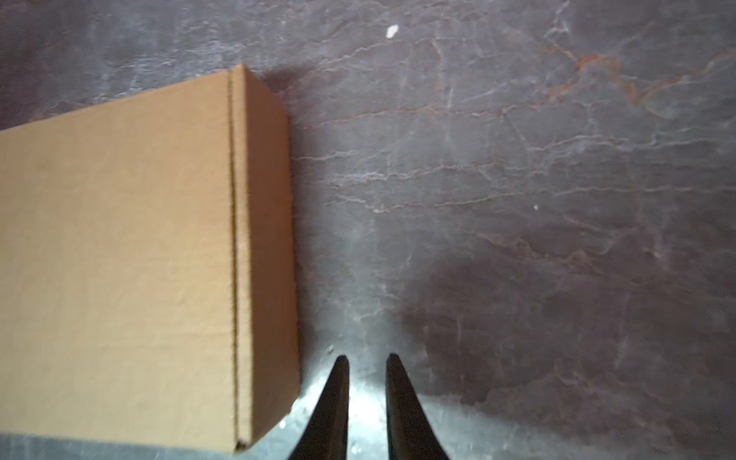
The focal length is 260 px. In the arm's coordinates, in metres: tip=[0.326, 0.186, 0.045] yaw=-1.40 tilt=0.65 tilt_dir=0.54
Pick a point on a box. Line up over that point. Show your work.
Box: at (149, 344)
Going straight down, the gripper lands at: (378, 342)
Offset right in the image ≈ -0.086 m
Offset up in the image ≈ 0.006 m
Image right, in the arm's axes = (cos(yaw), sin(yaw)) = (cos(-1.40), sin(-1.40)) = (0.170, -0.985)
Image up, in the arm's axes = (-sin(yaw), cos(yaw)) = (0.985, 0.170)
Move = offset right × image right + offset up × image up = -0.086 × (0.170, -0.985) + 0.006 × (0.985, 0.170) = (-0.009, 0.086) m
Target = tip + move = (0.326, 0.186) + (-0.009, 0.086) = (0.317, 0.272) m
Distance to move = √((-0.009)² + 0.086²) = 0.086 m
Lined up already (within 0.02 m)? 0.086 ≥ 0.02, so no
